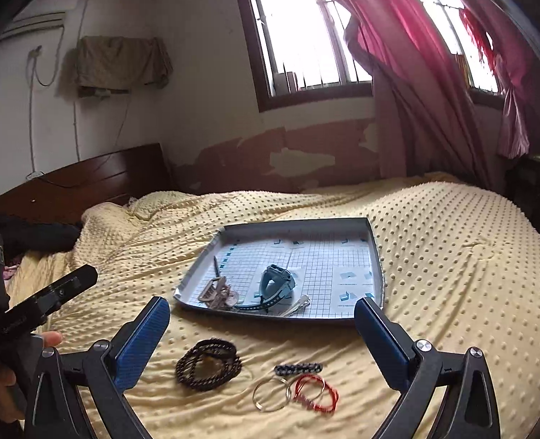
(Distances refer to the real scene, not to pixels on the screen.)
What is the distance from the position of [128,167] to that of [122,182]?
0.397ft

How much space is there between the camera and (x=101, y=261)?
550mm

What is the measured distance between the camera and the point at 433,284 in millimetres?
265

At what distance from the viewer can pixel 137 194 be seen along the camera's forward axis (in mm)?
1314

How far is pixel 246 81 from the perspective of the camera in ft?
3.72

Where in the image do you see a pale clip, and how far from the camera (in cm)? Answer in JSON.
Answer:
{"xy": [297, 305], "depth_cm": 32.2}

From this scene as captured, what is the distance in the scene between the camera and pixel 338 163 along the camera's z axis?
3.613 feet

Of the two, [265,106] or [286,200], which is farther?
[265,106]

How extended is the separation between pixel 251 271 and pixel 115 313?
29.0cm

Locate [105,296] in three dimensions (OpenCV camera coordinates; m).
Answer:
(-0.367, 0.166, 0.367)

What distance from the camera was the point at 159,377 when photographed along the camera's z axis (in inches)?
8.38

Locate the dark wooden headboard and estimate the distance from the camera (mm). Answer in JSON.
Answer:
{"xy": [97, 179], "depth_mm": 1042}

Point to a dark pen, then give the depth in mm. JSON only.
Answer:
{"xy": [216, 266], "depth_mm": 454}

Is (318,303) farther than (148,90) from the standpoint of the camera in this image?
No

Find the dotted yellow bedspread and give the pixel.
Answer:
[463, 273]

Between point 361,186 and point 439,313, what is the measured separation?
0.78 metres

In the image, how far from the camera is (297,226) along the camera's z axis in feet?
1.62

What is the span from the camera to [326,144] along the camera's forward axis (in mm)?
1095

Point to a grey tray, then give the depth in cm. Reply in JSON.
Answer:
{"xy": [376, 259], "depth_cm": 34.4}

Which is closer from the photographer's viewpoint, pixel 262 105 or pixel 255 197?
pixel 255 197

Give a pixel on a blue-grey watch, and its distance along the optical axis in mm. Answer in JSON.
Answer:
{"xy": [277, 282], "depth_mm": 344}

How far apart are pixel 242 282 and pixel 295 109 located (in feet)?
3.34

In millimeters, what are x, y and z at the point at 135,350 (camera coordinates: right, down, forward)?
(-55, 53, 66)
